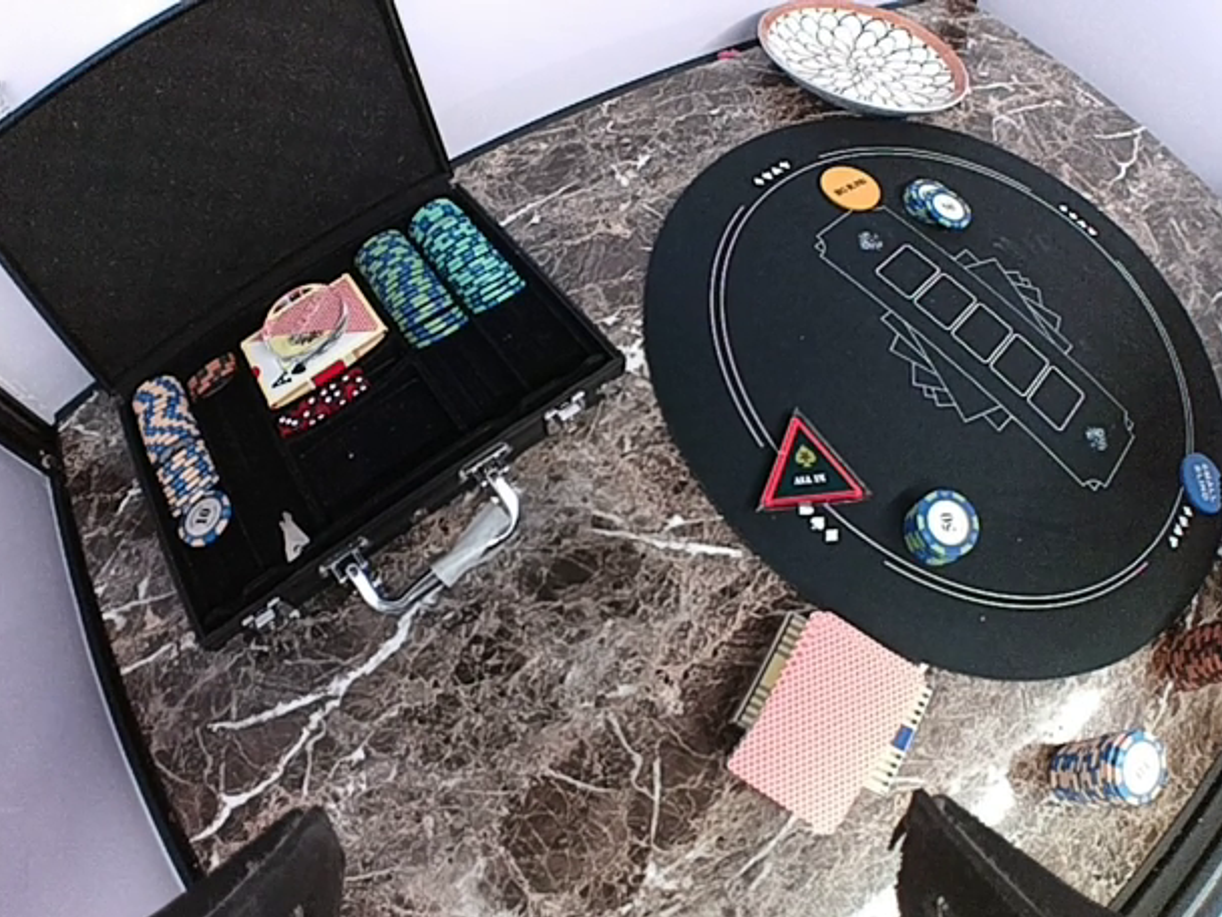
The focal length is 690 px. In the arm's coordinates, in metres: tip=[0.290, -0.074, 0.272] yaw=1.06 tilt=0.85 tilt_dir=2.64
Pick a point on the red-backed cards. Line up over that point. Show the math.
Red-backed cards: pixel (831, 716)
Where the gripper would land: (624, 804)
Offset right in the picture ≈ 0.102 m
Offset up in the picture ≈ 0.037 m
Picture right, in the arm's axes = (cos(yaw), sin(yaw)) = (cos(1.06), sin(1.06)) = (0.489, 0.872)
Picture up, in the arm's axes = (-sin(yaw), cos(yaw)) = (-0.872, 0.489)
Move = offset right × picture right + offset up × picture up = 0.102 × (0.489, 0.872) + 0.037 × (-0.872, 0.489) = (0.018, 0.107) m
Target = tip + move = (0.290, -0.074) + (0.018, 0.107) = (0.308, 0.033) m
Distance to move = √(0.018² + 0.107²) = 0.109 m
Lined up already (within 0.02 m)? 0.109 ≥ 0.02, so no
